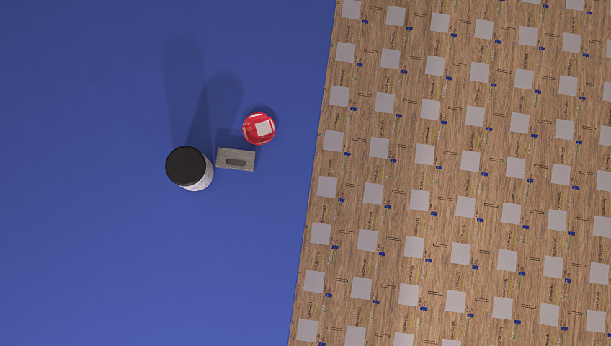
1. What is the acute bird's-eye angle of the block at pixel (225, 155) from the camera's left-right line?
about 6 deg
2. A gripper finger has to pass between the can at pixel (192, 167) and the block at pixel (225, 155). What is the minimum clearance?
about 7 millimeters
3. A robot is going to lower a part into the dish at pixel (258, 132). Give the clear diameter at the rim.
about 62 millimeters
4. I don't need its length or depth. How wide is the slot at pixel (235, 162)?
about 13 millimeters
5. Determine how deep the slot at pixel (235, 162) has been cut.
about 15 millimeters
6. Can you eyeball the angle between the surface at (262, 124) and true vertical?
about 89 deg
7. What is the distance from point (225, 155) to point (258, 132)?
about 84 millimeters
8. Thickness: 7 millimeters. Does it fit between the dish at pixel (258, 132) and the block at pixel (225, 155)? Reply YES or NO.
YES
